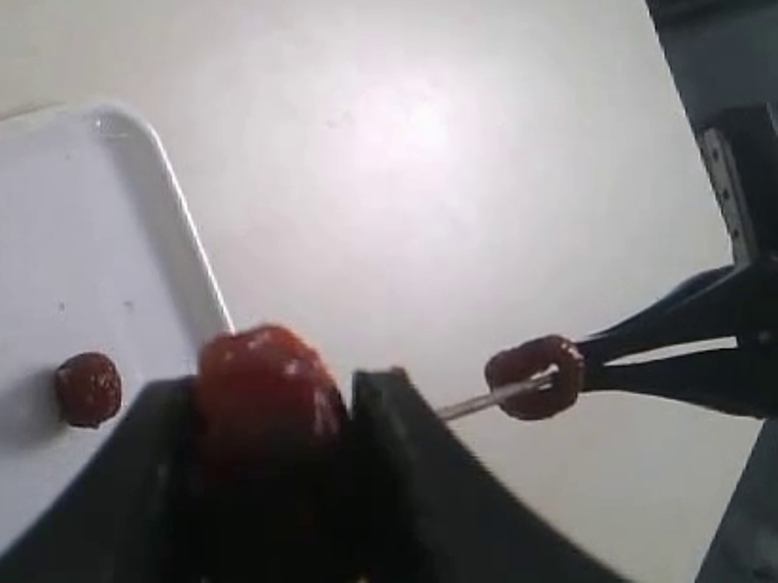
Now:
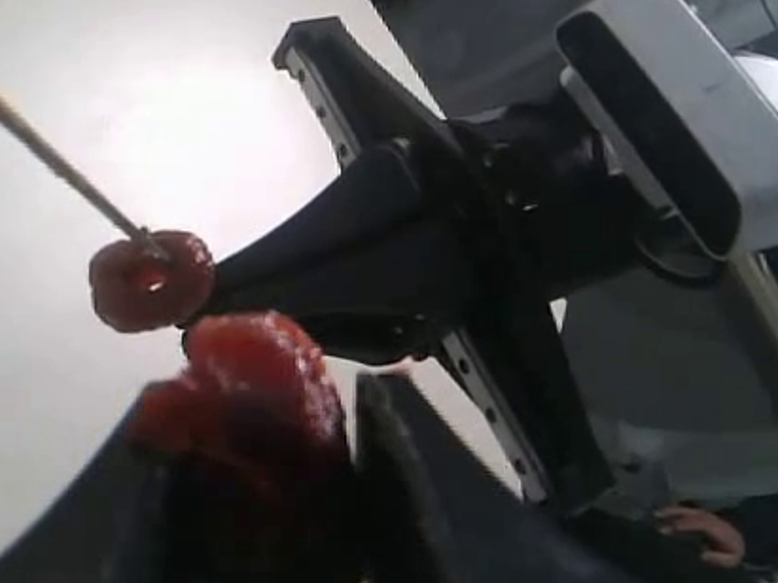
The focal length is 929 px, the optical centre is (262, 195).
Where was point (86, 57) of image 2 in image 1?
[414, 32]
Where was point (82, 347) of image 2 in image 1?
[370, 289]
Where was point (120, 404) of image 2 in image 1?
[390, 348]
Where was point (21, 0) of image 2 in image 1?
out of view
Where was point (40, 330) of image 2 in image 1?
[342, 264]
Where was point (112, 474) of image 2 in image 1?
on the gripper
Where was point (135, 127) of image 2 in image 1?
[441, 106]
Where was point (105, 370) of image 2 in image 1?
[384, 314]
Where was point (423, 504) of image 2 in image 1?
on the gripper
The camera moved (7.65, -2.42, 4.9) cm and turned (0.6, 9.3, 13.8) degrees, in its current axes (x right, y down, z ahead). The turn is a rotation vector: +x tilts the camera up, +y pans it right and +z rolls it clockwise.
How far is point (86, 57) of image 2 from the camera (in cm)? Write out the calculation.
In image 1: (414, 32)
Lens distortion: small
Without the rotation = (414, 32) rotated by (-0.6, -9.3, -13.8) degrees = (222, 30)
Shift in x = 222 - 86 = 136 px
Pixels from centre = 222 - 262 = -40 px
Depth = (focal length · move right - pixels from centre · move ahead) / shift = (929 · 7.65 - (-40) · 4.9) / 136 = (7106.85 - (-196)) / 136 = 7302.85 / 136 = 53.7 cm
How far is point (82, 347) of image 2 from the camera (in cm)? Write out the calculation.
In image 1: (370, 289)
Lens distortion: small
Without the rotation = (370, 289) rotated by (-0.6, -9.3, -13.8) degrees = (241, 288)
Shift in x = 241 - 82 = 159 px
Pixels from centre = 241 - 262 = -21 px
Depth = (focal length · move right - pixels from centre · move ahead) / shift = (929 · 7.65 - (-21) · 4.9) / 159 = (7106.85 - (-102.9)) / 159 = 7209.75 / 159 = 45.3 cm
